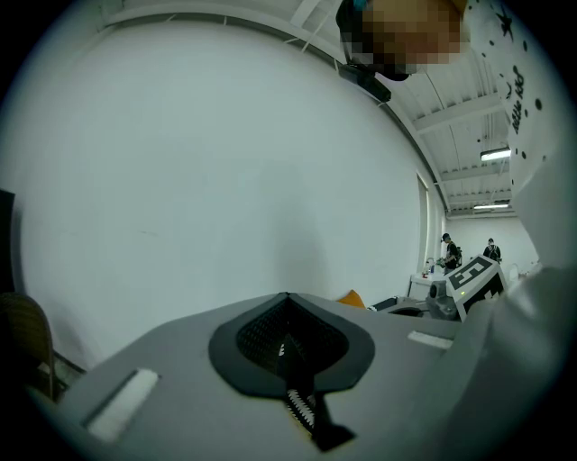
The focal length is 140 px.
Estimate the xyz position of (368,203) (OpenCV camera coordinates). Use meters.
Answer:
(0.514, -0.159, 0.785)

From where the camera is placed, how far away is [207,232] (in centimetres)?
41.8

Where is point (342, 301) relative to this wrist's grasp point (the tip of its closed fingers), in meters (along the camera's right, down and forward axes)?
(0.275, 0.330, 0.518)

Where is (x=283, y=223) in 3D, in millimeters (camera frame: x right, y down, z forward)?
(-16, -16, 542)

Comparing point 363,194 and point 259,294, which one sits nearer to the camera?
point 259,294

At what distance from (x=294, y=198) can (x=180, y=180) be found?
436mm

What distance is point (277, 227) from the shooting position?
0.529 metres

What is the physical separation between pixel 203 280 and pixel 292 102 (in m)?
0.932

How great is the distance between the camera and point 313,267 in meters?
0.599

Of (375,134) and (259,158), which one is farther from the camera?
(375,134)

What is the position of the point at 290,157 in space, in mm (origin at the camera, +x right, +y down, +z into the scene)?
(14, -316, 564)

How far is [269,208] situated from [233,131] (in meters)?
0.347

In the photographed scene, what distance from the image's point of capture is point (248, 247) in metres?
0.479

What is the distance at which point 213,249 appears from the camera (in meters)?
0.424

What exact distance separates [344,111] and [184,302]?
1.402m

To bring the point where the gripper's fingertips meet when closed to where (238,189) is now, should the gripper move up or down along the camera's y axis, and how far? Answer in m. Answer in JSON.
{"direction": "up", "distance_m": 0.193}

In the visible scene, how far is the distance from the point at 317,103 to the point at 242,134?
1.842 ft

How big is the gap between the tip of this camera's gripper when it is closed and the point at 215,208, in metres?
0.428

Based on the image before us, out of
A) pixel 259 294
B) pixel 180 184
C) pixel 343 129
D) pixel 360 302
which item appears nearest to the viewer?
pixel 180 184

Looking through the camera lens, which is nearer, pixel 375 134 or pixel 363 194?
pixel 363 194

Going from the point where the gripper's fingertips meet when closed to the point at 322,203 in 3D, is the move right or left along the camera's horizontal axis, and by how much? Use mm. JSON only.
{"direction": "right", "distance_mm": 157}

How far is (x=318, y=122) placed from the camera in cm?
64.6

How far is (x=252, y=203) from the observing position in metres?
0.490

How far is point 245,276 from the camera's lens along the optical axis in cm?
46.9

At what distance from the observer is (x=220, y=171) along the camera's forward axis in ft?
1.437

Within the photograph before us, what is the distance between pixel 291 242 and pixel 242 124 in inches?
21.25

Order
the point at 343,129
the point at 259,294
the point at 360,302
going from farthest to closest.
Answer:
the point at 343,129 > the point at 360,302 > the point at 259,294
